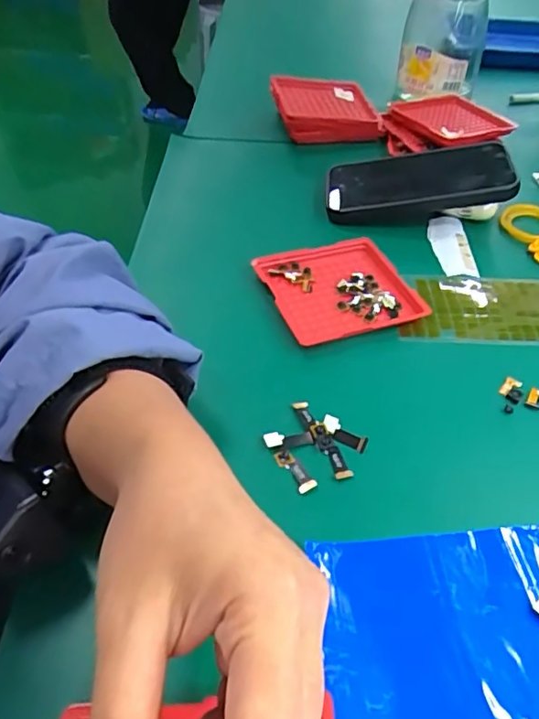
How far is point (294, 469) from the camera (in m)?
0.295
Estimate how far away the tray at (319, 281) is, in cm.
40.8
